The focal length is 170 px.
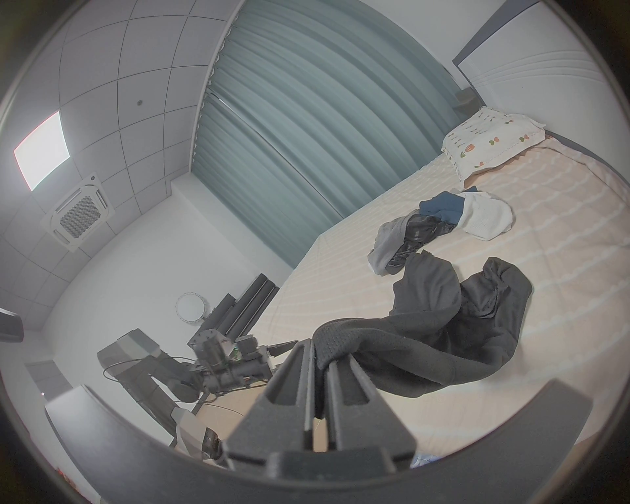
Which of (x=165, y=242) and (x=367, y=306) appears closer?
(x=367, y=306)

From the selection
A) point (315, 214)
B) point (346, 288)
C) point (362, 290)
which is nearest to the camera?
point (362, 290)

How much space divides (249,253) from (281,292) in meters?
1.721

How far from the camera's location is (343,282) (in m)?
0.780

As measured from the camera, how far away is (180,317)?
7.279 feet

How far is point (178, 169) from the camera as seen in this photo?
7.608 feet

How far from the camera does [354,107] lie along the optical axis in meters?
1.180

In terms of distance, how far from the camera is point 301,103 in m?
1.307

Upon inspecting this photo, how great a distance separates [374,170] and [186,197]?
9.902 feet

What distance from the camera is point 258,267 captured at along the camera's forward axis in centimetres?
292.4

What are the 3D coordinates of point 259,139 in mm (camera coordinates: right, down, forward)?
(-651, -1328, 1741)

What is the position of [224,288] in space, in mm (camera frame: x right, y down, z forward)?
(-1600, 661, 2788)

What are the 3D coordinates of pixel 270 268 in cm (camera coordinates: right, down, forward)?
(-79.4, 31.2, 305.4)

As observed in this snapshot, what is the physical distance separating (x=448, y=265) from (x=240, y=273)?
3.200 metres

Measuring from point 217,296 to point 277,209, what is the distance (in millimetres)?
1826

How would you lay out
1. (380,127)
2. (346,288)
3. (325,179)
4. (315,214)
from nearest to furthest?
(346,288) < (380,127) < (325,179) < (315,214)

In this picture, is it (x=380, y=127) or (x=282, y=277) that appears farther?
(x=282, y=277)

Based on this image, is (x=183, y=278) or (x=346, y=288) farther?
(x=183, y=278)

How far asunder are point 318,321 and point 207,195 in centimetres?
316.0

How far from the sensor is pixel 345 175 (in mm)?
1654

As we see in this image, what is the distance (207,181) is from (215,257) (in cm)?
141.3

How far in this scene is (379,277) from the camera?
603mm

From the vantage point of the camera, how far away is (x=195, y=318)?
2340 millimetres
